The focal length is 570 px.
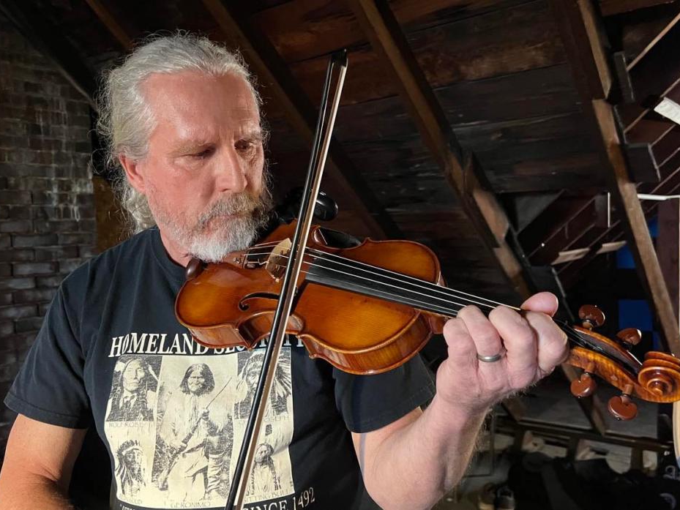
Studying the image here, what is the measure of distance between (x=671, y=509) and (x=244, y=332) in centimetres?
276

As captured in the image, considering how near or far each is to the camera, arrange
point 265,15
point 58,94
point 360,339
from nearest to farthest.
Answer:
point 360,339 → point 265,15 → point 58,94

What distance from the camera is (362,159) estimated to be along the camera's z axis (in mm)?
2527

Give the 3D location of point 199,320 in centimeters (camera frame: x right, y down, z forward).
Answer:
(-27, 13, 110)

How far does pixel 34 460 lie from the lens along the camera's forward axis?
1.18m

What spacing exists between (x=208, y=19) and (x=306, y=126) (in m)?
0.59

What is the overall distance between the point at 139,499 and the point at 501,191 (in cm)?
184

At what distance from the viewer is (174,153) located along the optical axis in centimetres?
118

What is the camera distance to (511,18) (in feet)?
5.95

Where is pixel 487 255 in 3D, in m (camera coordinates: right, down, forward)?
(0.71, 0.00, 2.76)

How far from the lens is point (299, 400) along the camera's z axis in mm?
1077

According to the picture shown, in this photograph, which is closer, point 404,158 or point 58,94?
point 404,158

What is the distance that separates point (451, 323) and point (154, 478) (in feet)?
2.23

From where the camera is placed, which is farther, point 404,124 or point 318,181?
point 404,124

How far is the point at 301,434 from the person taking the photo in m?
1.07

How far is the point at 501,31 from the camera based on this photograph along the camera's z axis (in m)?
1.86

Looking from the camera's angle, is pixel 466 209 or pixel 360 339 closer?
pixel 360 339

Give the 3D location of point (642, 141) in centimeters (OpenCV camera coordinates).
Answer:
(145, -54, 272)

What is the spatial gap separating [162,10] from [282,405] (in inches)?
80.3

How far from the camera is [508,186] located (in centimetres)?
236

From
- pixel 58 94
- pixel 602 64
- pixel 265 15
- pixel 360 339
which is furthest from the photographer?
pixel 58 94

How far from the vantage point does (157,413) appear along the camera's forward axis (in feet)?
3.59

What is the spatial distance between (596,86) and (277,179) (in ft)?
5.37
